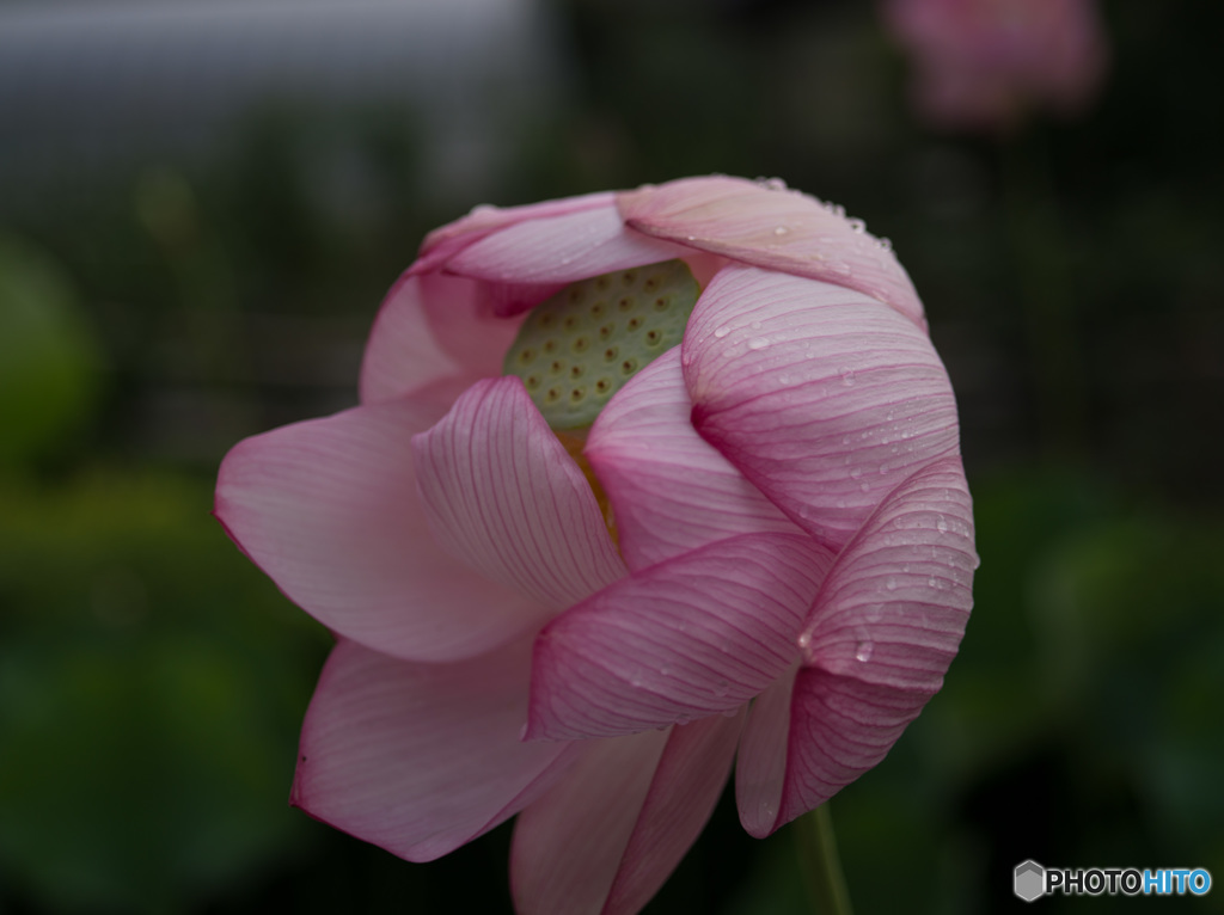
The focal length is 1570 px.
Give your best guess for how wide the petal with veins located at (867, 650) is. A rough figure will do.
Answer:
Looks like 3 in.
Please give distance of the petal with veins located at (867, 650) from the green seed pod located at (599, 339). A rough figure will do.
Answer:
Approximately 3 in.
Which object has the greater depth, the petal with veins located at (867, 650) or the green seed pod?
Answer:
The green seed pod lies farther out.
